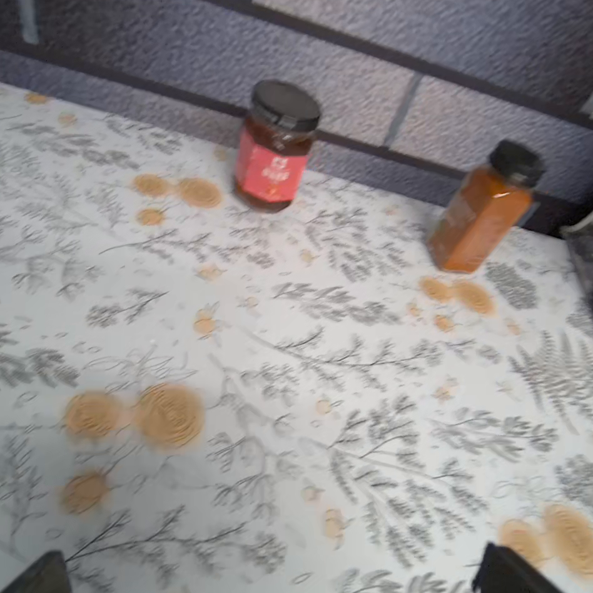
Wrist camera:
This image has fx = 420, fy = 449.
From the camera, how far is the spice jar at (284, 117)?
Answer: 12.2 inches, roughly.
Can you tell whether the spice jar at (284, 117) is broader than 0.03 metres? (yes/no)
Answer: Yes
